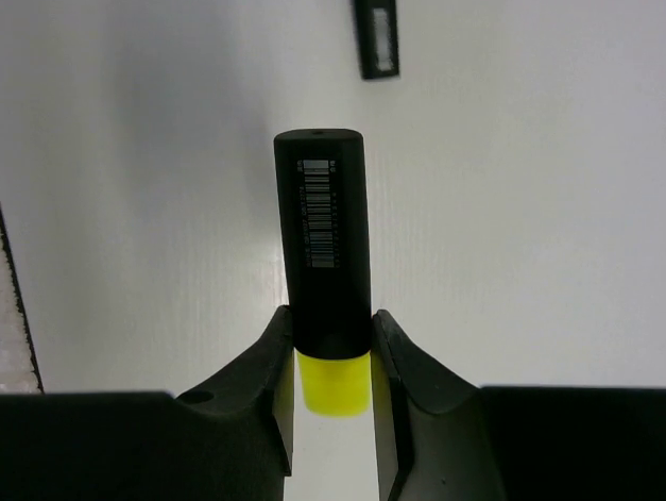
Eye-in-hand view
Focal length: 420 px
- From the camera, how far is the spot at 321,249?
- 11.8 centimeters
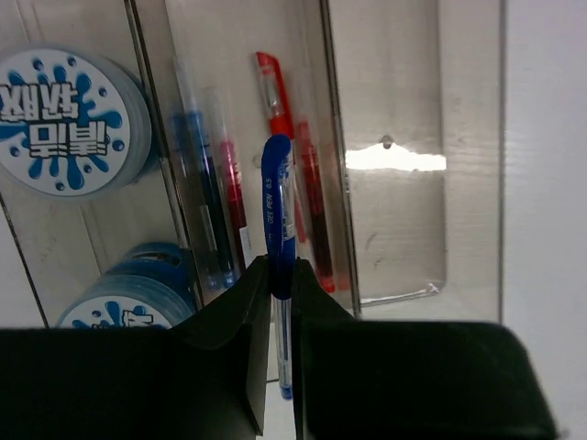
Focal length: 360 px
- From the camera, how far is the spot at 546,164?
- 23.7 centimeters
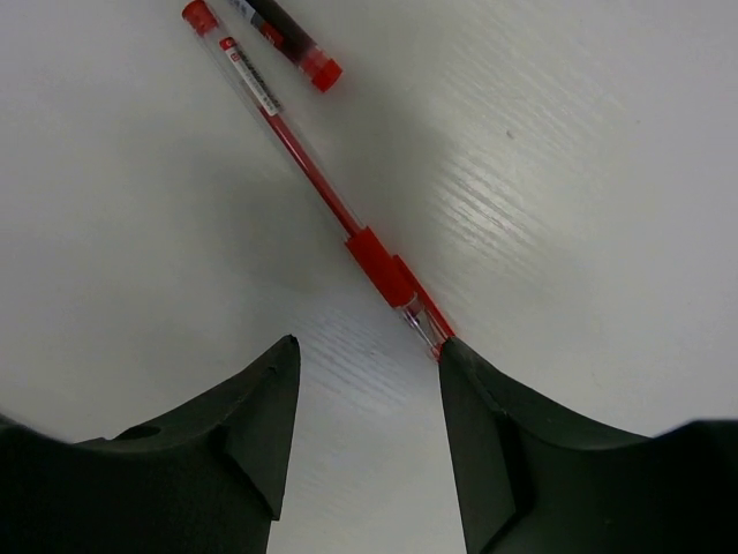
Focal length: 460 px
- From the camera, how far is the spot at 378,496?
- 20.6 centimeters
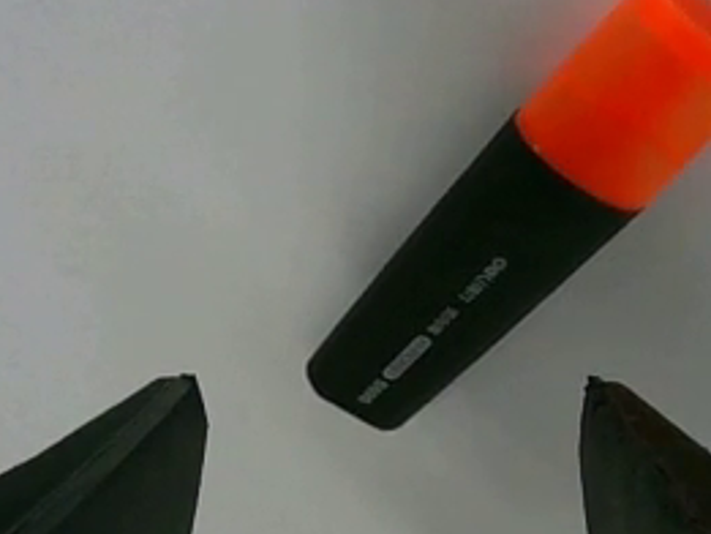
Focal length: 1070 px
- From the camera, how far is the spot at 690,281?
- 19.6 centimeters
